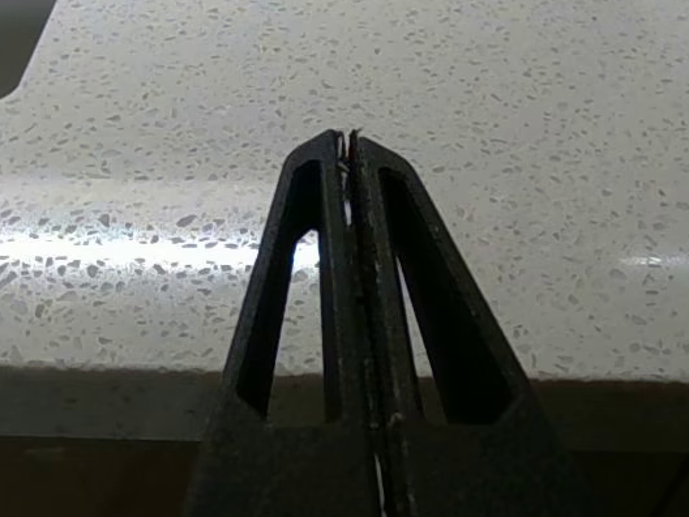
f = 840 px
Q: The spot at pixel x=619, y=118 — depth?
A: 0.308 meters
Q: Which is more close to camera, the spot at pixel x=3, y=383 or the spot at pixel x=148, y=129?
A: the spot at pixel x=3, y=383
Q: How far does the camera sit from the spot at pixel x=539, y=170?
A: 0.286 meters
Q: Check whether the distance from the camera to the spot at pixel x=569, y=282 is below 0.4 meters. (yes/no)
A: yes
